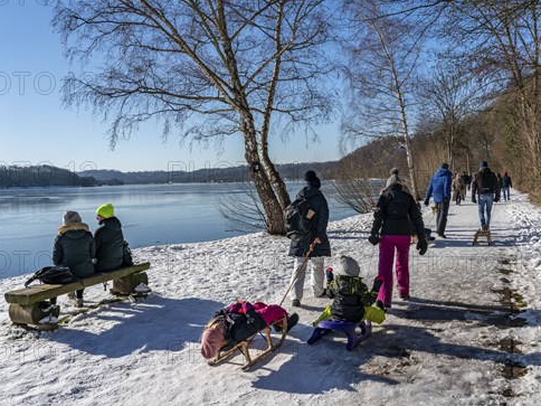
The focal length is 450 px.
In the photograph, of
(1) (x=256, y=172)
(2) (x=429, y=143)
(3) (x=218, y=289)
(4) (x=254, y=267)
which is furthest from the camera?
(2) (x=429, y=143)

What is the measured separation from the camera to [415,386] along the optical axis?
12.2 feet

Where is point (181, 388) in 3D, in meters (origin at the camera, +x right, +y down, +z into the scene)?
(-0.79, 1.64, 3.98)

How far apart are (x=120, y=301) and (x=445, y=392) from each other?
15.9ft

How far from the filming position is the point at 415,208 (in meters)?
5.91

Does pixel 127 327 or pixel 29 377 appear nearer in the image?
pixel 29 377

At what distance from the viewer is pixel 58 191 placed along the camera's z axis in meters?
75.9

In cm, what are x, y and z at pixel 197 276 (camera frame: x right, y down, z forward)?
(-134, 135, 824)

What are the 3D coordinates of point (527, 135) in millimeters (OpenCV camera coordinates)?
(10592, -2767, 18377)

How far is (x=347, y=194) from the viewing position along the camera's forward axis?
890 inches

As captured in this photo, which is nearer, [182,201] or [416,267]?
[416,267]

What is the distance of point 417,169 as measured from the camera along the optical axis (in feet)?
103

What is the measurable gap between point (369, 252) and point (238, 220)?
770 cm

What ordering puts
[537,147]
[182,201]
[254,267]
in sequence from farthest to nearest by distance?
[182,201]
[537,147]
[254,267]

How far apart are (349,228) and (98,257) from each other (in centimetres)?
915

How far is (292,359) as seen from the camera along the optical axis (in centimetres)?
443

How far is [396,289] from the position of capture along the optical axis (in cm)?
679

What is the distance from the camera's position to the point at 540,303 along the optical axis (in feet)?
18.3

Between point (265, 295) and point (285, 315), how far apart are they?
6.52ft

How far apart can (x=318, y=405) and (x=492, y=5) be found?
204 inches

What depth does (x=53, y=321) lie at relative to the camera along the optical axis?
5563mm

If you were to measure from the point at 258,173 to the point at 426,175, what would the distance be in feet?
65.1

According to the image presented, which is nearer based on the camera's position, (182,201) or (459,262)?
(459,262)
